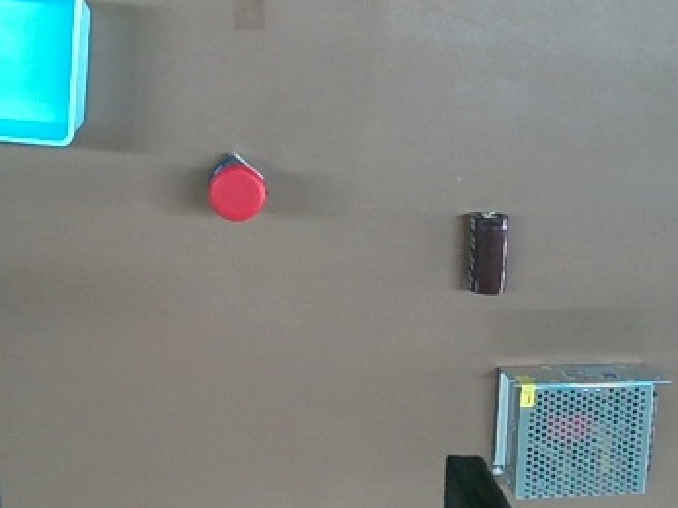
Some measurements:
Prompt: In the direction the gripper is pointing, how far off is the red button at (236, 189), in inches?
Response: around 14.0 in

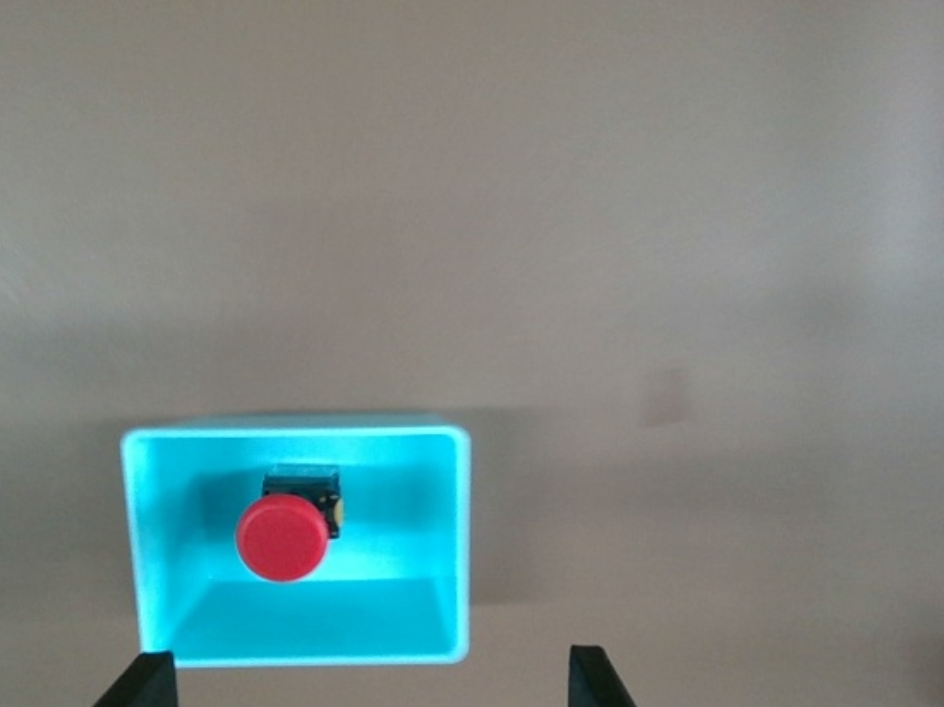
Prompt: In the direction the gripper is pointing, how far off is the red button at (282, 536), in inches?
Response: around 4.4 in

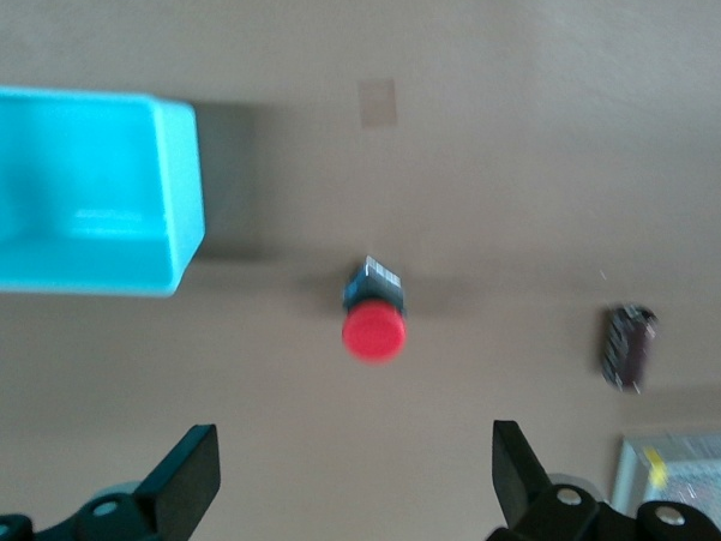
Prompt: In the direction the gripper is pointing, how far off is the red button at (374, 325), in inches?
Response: around 4.5 in

